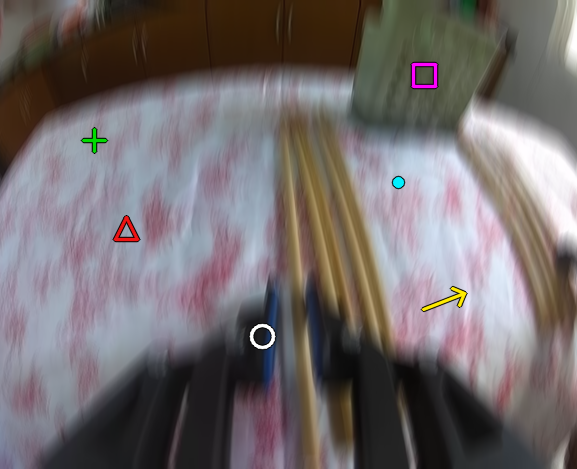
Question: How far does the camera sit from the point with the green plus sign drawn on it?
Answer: 21.1 cm

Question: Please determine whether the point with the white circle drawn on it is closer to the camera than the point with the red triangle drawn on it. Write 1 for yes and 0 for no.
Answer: 1

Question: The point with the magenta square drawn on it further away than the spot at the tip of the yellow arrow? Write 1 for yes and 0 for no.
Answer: 1

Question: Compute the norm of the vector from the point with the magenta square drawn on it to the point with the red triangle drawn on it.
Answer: 27.0 cm

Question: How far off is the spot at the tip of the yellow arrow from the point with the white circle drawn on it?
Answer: 14.0 cm

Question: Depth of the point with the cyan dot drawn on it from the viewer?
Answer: 18.7 cm

